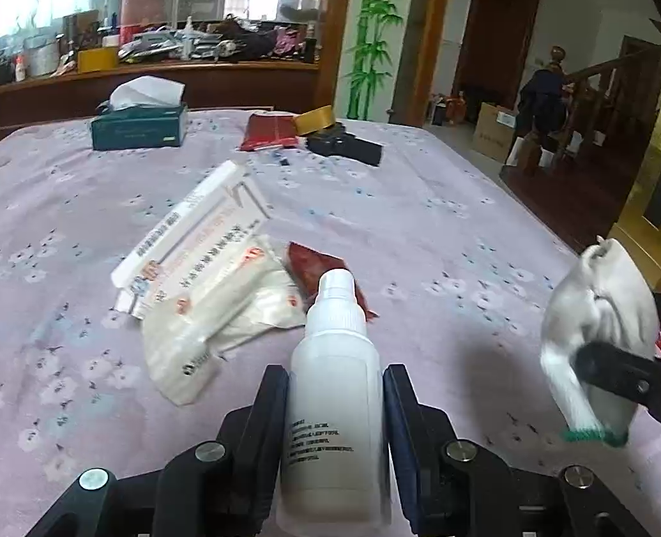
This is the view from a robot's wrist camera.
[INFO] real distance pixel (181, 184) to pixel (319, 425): 40.6 cm.
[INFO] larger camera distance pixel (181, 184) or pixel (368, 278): Pixel (181, 184).
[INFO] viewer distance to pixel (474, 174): 59.5 cm.
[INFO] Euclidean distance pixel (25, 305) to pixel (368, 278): 28.8 cm.
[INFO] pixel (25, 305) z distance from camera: 24.3 cm.
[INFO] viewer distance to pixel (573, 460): 19.1 cm.
